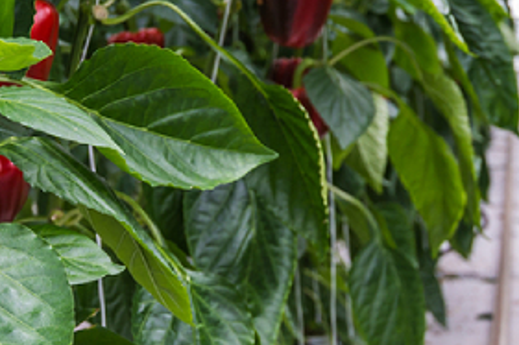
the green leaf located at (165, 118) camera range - 73.7 centimeters
